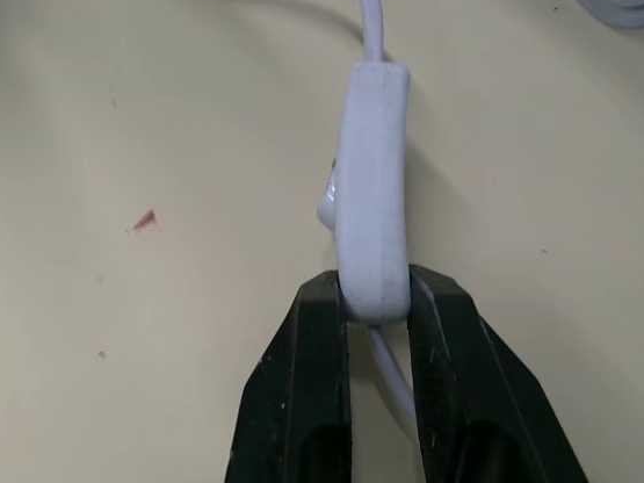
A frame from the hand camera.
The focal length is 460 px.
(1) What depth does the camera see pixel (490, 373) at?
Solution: About 6.5 cm.
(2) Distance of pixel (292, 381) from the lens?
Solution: About 6.6 cm.
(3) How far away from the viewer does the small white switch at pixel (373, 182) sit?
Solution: About 9.0 cm.
